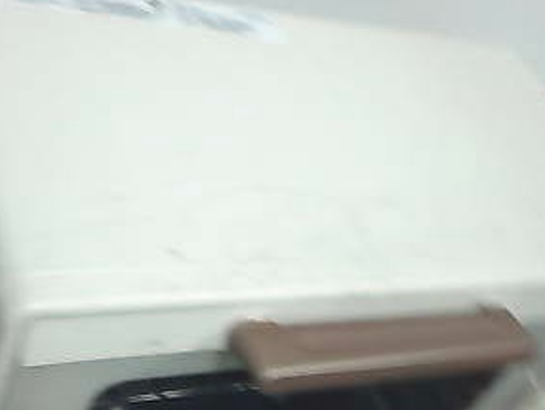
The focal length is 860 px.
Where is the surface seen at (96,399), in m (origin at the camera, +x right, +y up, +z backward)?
(-0.064, -0.071, -0.309)

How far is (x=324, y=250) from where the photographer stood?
13.08 inches

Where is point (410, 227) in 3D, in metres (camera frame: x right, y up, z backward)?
(0.058, -0.010, -0.366)

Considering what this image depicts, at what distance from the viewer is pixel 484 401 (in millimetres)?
458

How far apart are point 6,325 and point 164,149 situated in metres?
0.105

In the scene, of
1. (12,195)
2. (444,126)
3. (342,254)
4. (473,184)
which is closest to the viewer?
(12,195)

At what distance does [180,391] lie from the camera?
32.7cm

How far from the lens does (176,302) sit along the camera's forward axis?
11.23 inches

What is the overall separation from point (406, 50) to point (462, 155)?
0.096 meters

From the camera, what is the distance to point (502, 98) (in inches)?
19.77

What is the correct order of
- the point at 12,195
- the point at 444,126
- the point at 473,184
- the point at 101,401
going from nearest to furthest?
1. the point at 12,195
2. the point at 101,401
3. the point at 473,184
4. the point at 444,126

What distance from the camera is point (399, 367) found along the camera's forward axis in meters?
0.321

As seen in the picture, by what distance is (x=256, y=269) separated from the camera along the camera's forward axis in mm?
308

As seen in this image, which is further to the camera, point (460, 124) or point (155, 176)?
point (460, 124)

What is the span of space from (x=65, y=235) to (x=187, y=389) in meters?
0.083

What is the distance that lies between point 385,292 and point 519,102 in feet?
0.726

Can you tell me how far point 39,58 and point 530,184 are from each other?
24.3 centimetres

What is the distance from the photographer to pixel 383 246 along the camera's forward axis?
0.349m

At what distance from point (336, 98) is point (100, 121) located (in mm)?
134

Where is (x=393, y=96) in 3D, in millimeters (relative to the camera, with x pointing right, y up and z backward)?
(62, 56, -453)

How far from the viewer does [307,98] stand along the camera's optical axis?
1.365 ft

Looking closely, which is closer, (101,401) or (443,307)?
(101,401)

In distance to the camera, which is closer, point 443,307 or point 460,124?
point 443,307
